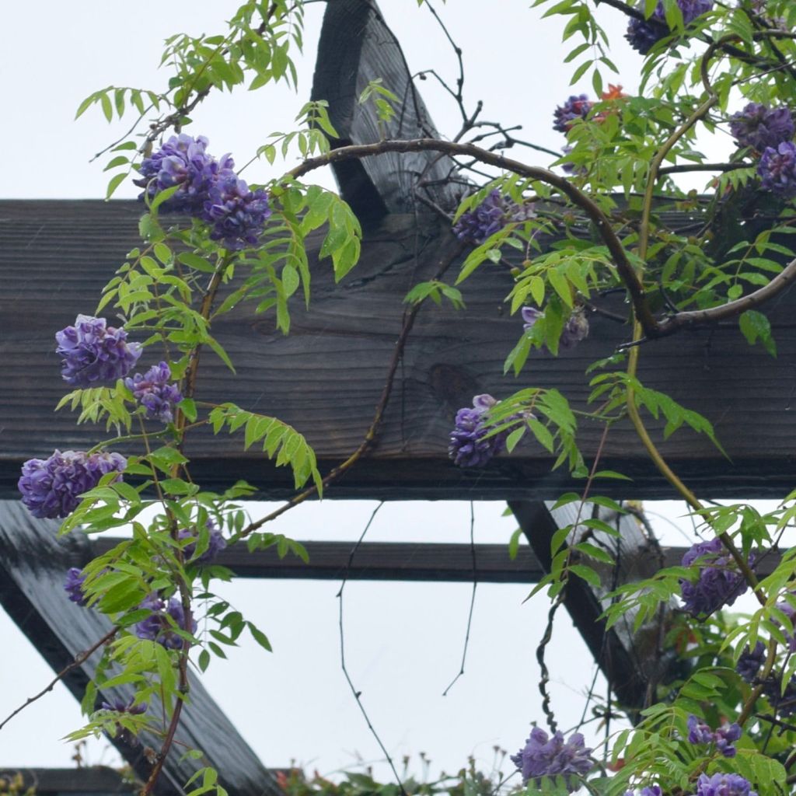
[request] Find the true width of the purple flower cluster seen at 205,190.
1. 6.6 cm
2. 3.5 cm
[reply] 1.
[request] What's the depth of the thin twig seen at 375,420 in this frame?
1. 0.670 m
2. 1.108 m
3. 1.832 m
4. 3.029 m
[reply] 3.
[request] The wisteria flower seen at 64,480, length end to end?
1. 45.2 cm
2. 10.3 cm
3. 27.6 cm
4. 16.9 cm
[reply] 2.
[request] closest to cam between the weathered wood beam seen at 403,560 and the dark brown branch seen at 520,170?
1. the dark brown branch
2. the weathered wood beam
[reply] 1.
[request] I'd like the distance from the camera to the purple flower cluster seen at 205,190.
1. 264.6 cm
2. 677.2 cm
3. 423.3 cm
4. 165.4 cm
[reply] 4.
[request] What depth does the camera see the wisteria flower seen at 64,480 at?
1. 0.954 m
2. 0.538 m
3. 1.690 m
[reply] 3.
